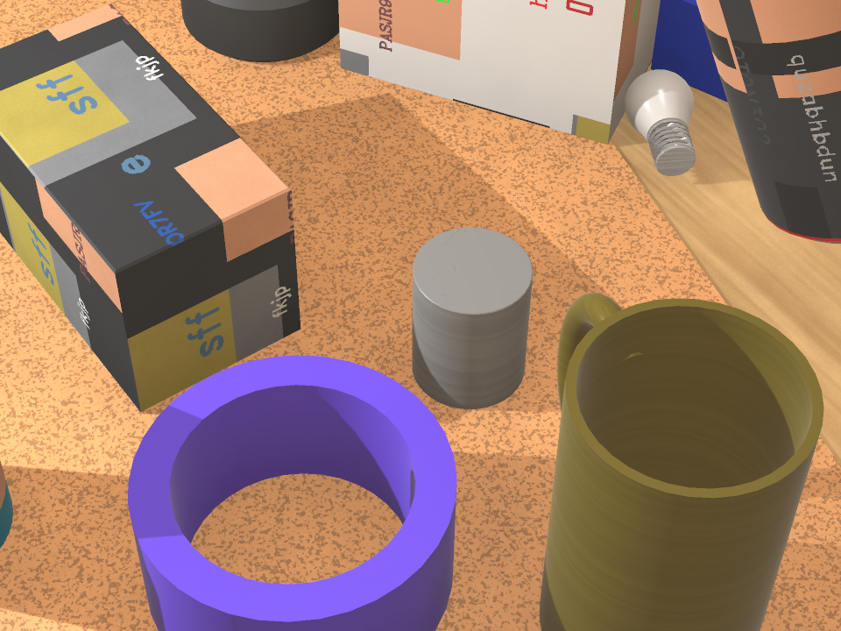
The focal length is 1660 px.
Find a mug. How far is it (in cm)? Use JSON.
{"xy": [682, 428], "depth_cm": 51.5}
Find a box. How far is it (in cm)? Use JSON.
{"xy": [141, 208], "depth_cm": 55.8}
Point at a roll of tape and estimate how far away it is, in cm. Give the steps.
Position in the image: (289, 437)
Edge pixels: (128, 492), (455, 492)
Span in pixels = 455 - 128 = 327 px
Actual span ≈ 10.1 cm
Depth = focal length · actual span / span in pixels = 1660 · 10.1 / 327 = 51.3 cm
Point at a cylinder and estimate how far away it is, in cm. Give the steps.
Position in the image: (470, 317)
Edge pixels: (470, 408), (473, 228)
Span in pixels = √((473 - 470)² + (408 - 228)²) = 180 px
Actual span ≈ 6.4 cm
Depth = focal length · actual span / span in pixels = 1660 · 6.4 / 180 = 59.0 cm
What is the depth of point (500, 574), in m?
0.548
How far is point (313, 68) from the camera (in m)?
0.721
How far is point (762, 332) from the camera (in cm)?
46.9
